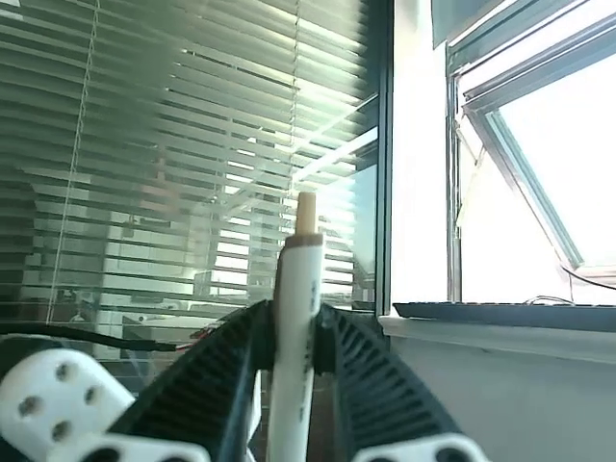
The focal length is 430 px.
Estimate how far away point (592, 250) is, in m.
0.899
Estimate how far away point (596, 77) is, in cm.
73.0
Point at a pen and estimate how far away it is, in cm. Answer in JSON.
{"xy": [296, 279], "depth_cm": 11.7}
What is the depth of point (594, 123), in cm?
76.8
